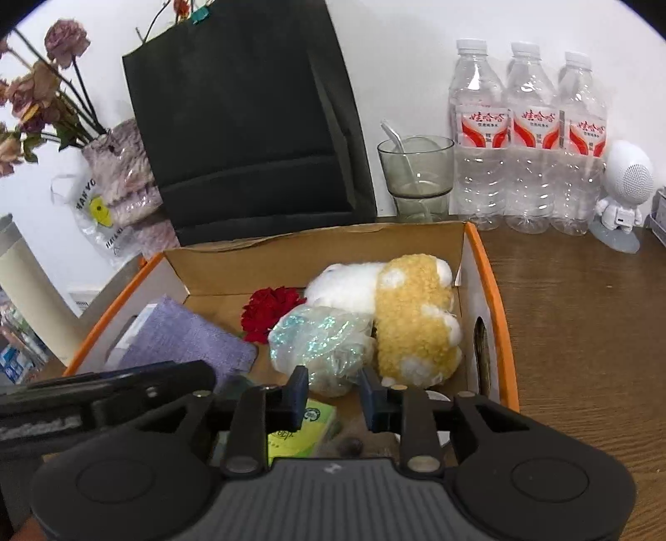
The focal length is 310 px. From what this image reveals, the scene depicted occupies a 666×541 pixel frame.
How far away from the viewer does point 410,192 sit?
311 millimetres

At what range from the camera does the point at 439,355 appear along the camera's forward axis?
17.9 cm

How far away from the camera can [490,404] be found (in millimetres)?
81

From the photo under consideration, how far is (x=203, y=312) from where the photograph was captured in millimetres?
328

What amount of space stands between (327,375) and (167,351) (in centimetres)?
13.1

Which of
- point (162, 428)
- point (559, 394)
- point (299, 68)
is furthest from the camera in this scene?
point (299, 68)

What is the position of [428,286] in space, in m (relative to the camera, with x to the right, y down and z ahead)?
(0.064, -0.009, 0.203)

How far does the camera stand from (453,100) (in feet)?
0.86

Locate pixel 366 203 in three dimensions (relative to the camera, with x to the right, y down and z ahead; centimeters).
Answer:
(3.7, -11.1, 34.1)

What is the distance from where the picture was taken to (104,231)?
47.3 centimetres

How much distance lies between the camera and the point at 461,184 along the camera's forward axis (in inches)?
12.48

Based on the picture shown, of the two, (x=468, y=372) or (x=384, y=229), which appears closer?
(x=468, y=372)

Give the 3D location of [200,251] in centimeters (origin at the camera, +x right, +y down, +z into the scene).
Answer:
(-14.2, -5.2, 30.6)

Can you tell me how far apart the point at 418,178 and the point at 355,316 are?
0.18 meters

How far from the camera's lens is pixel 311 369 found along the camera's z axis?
7.86 inches

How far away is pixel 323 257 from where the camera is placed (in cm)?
27.5

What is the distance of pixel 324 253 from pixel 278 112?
14.1cm

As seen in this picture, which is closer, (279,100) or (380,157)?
(279,100)

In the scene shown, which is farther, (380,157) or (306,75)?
(380,157)

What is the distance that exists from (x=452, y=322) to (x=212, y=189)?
0.968ft

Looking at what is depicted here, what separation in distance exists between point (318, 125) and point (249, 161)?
91 millimetres

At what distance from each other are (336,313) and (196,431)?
0.474 ft

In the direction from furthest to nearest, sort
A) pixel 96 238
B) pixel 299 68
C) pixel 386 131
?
pixel 96 238 → pixel 386 131 → pixel 299 68
